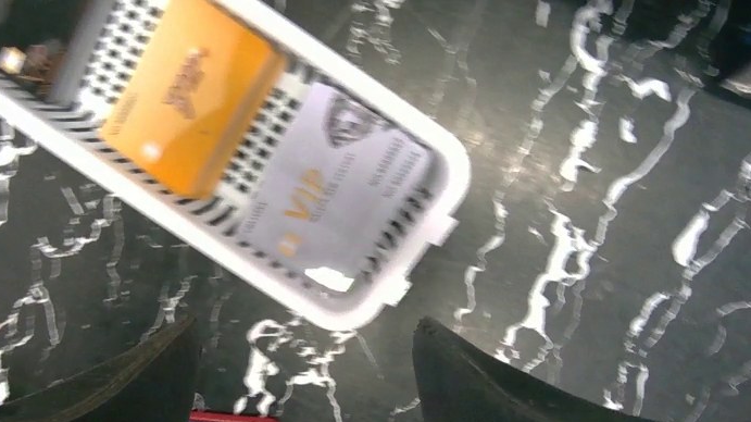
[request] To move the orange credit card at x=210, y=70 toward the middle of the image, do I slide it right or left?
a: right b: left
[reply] a: right
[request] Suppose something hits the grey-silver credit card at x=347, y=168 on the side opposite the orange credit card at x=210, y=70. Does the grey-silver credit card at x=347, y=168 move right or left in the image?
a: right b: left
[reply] b: left
